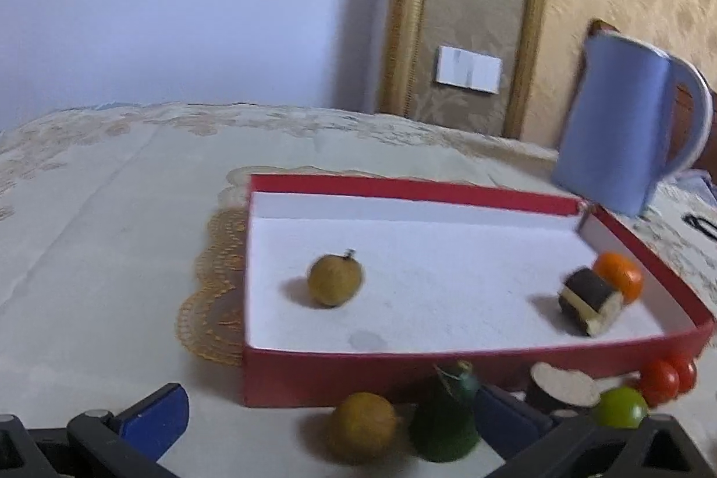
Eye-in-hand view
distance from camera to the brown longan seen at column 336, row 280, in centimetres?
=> 22.4 centimetres
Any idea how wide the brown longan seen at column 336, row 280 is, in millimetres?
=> 31 millimetres
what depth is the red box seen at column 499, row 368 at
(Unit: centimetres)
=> 17.4 centimetres
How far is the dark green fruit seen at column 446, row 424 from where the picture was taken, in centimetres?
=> 15.4 centimetres
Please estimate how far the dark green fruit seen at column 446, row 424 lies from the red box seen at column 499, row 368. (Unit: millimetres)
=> 38 millimetres
